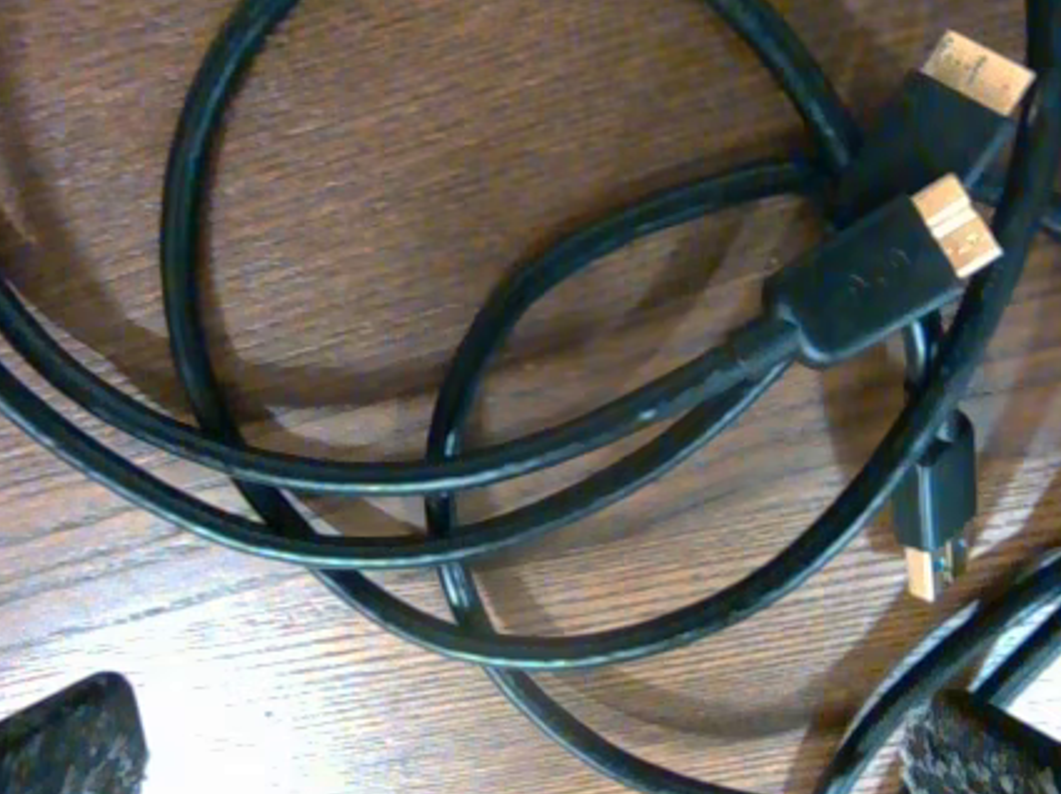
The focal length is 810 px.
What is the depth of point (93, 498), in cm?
14.9
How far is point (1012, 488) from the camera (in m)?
0.14
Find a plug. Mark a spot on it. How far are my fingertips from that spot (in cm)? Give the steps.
Where the fingertips would meet: at (537, 725), depth ≈ 9.5 cm
Plug: at (880, 275), depth ≈ 10.3 cm
Ahead = object depth - fingertip depth = 10.3 - 9.5 = 0.8 cm
Right of the fingertips ≈ 4.4 cm
Down from the fingertips ≈ -5.5 cm
Distance = √(ahead² + right² + down²) = √(0.8² + 4.4² + (-5.5)²) = 7.1 cm
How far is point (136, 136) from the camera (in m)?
0.13
